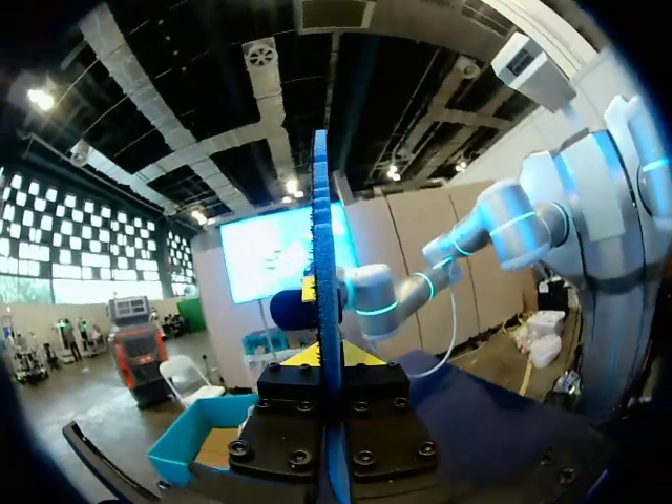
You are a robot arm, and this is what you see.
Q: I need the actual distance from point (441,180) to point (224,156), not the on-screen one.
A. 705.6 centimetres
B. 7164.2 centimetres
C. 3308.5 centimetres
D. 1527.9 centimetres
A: A
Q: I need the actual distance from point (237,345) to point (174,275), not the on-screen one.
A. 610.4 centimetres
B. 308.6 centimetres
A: A
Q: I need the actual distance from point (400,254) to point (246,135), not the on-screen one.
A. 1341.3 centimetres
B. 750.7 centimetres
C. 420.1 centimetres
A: C
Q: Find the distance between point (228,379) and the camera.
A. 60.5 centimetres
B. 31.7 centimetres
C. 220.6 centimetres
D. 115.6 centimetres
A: C
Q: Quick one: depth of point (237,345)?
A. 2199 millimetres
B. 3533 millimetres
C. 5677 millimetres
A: A
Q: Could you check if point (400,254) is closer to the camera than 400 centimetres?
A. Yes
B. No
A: A
